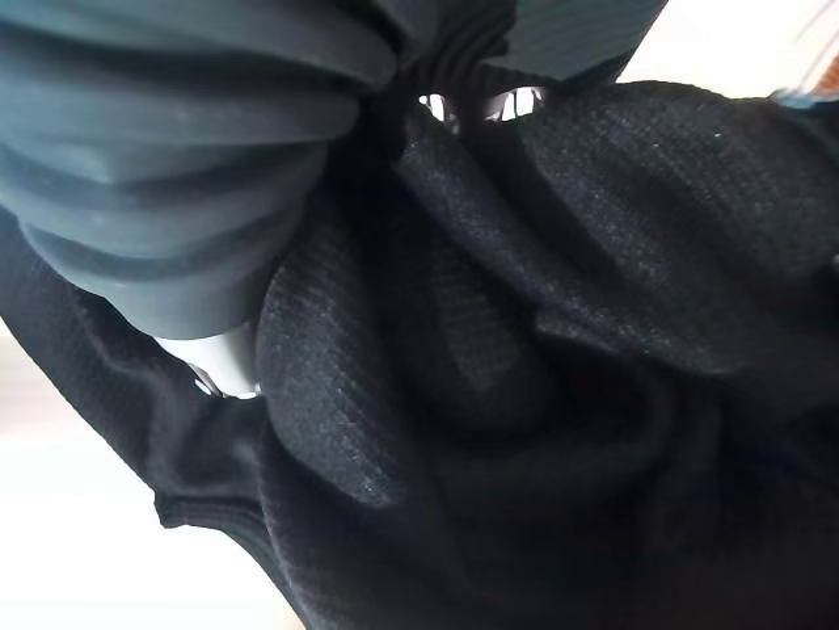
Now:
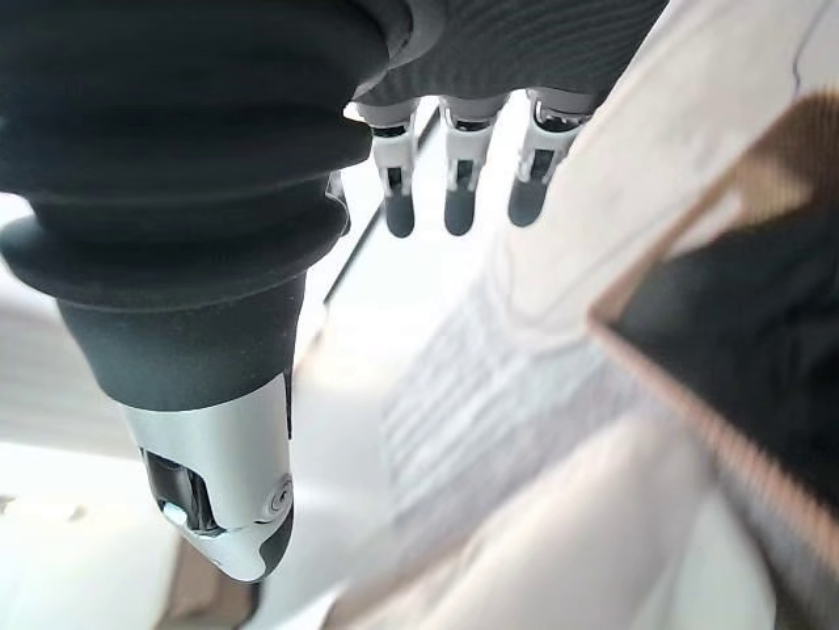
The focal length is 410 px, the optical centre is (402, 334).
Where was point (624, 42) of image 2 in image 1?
on the gripper
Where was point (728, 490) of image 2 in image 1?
out of view
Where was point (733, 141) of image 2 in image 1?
out of view
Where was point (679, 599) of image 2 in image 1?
out of view
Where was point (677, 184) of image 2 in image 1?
out of view
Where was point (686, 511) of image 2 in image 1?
out of view
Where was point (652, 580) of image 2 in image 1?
out of view
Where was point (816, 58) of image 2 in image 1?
out of view
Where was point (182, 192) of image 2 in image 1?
on the gripper
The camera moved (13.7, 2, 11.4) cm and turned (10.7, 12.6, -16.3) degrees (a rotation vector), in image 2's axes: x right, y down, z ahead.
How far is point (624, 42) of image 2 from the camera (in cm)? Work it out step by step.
Same point in image 1: it moves with the camera, so can't triangulate
Depth by eye ≈ 8.1 cm
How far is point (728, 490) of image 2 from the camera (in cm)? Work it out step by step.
Same point in image 1: out of view, so can't triangulate
Depth by eye ≈ 30.2 cm
